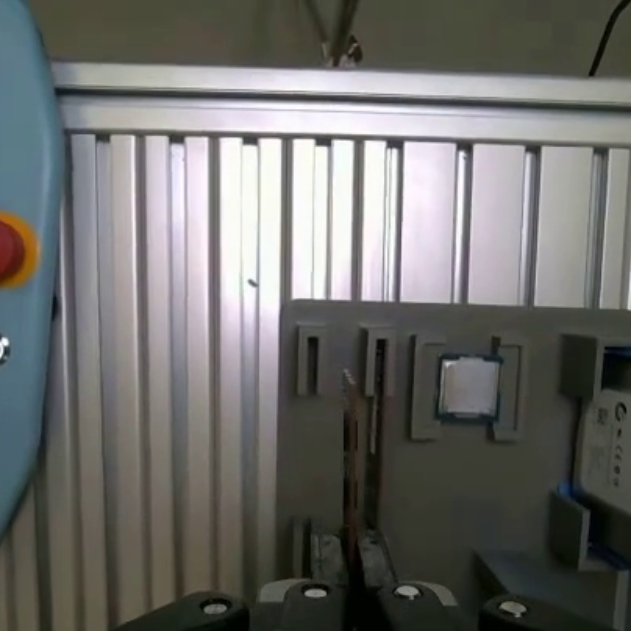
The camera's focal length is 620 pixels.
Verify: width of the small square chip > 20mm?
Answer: Yes.
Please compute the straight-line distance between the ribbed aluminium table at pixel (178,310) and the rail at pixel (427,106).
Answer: ~178mm
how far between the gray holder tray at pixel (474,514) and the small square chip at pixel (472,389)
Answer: approx 76mm
